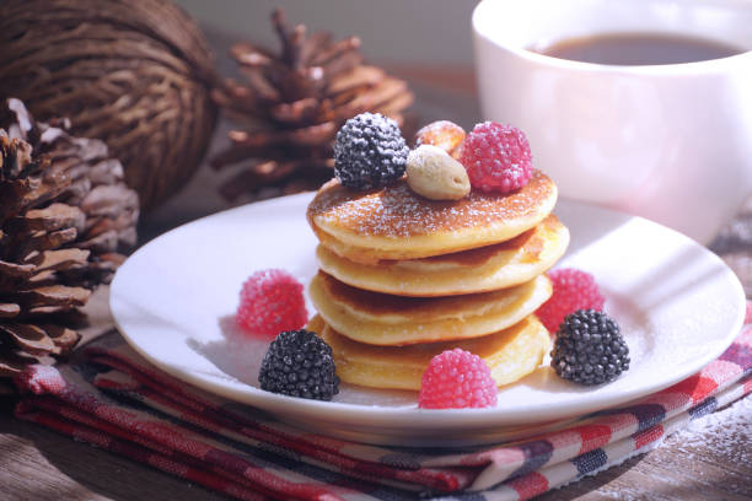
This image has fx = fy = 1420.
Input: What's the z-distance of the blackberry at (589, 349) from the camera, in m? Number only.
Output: 0.386
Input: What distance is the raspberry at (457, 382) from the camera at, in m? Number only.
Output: 0.366
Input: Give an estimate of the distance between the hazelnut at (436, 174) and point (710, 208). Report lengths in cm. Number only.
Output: 11.9
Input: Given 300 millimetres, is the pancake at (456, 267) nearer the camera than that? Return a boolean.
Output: false
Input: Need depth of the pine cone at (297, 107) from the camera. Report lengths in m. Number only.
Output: 0.517
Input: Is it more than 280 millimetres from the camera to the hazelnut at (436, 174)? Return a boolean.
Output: true
